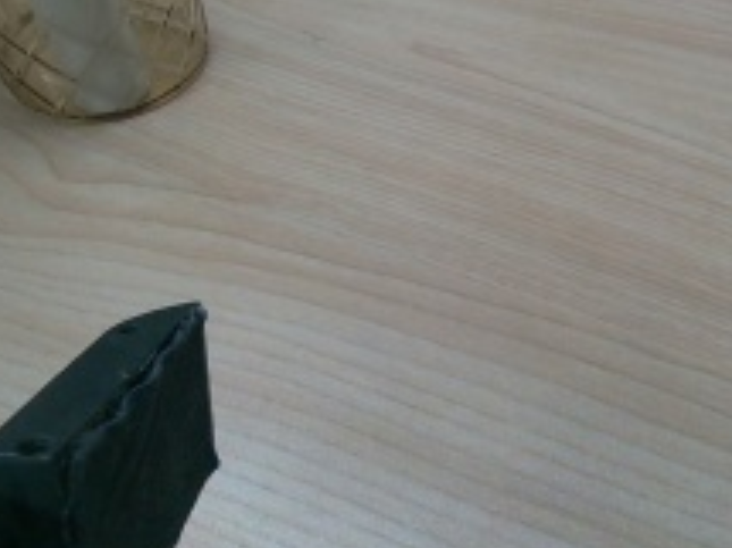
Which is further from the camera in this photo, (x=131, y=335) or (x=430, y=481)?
(x=430, y=481)

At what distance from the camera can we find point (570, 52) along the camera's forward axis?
26.2 centimetres

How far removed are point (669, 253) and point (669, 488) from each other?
0.231 ft

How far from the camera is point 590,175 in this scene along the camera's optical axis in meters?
0.222

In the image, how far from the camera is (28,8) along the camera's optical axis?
22.4 centimetres

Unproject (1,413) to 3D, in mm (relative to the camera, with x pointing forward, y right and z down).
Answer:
(185, -88, 34)

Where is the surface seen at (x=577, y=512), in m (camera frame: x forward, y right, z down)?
(0.157, 0.047, 0.052)

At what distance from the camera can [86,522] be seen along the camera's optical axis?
69 millimetres

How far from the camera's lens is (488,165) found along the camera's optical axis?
228 mm

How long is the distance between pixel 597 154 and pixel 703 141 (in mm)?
35

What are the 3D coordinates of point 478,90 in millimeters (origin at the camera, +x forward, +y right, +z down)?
(252, 39, -63)

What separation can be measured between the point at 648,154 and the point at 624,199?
2.2 centimetres

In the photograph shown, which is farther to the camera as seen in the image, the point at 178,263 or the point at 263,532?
the point at 178,263

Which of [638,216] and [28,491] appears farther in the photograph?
[638,216]

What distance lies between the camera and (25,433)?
0.070 meters

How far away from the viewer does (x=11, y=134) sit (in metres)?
0.252

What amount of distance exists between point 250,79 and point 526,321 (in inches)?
5.32

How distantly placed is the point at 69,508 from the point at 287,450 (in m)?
0.108

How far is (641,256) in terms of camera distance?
201 mm

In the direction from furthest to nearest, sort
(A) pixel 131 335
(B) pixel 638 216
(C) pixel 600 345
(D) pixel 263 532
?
(B) pixel 638 216, (C) pixel 600 345, (D) pixel 263 532, (A) pixel 131 335

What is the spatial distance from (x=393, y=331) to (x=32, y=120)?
14.9 centimetres

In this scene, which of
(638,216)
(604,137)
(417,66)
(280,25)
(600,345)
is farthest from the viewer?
(280,25)

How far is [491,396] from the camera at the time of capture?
17.7 centimetres
